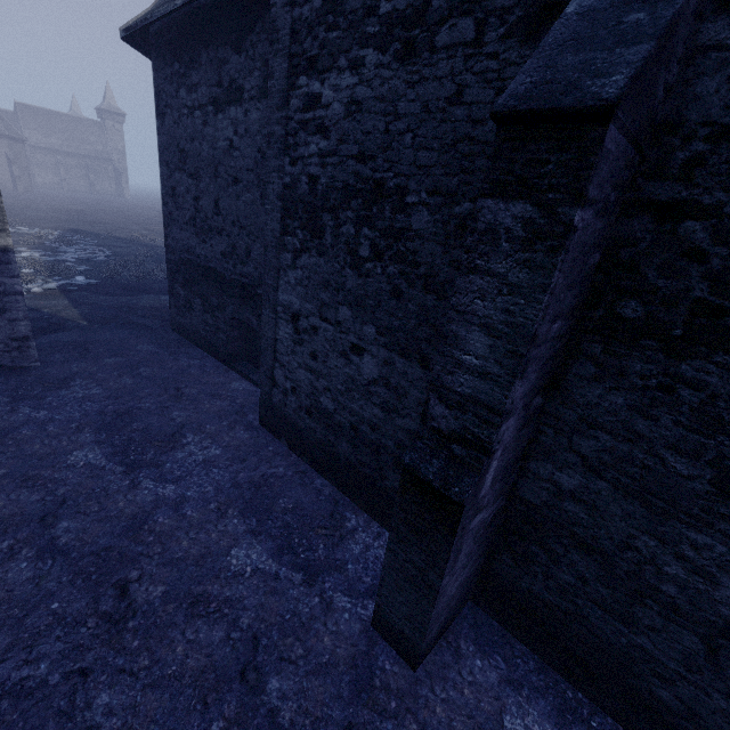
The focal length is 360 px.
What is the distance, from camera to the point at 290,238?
5.43 m

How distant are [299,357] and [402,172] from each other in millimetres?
3103

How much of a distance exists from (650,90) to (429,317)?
239 cm

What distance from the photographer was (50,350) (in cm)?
888

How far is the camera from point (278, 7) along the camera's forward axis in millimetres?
4680

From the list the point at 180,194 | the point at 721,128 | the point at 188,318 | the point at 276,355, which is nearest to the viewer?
the point at 721,128

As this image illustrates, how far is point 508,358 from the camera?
2.46m

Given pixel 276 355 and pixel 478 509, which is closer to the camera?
pixel 478 509

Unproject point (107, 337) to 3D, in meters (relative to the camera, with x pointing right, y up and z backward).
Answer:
(-7.11, 0.77, -10.09)

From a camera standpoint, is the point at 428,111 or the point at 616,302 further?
the point at 428,111

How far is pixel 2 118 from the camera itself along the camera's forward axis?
51219mm

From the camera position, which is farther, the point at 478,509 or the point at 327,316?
the point at 327,316

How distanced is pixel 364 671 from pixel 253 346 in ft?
23.0

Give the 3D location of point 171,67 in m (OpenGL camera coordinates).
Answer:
(-4.30, 6.61, -8.12)

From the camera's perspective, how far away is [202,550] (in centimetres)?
454

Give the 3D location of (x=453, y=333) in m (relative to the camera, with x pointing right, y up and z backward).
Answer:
(0.66, 0.23, -2.71)

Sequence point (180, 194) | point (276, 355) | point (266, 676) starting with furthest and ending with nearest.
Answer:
point (180, 194) → point (276, 355) → point (266, 676)

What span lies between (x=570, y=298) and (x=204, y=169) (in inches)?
324

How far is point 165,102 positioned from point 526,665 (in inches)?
484

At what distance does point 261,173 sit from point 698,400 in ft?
23.0

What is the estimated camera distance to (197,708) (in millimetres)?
3150

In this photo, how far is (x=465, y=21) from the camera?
10.4ft

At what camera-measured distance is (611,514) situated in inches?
124
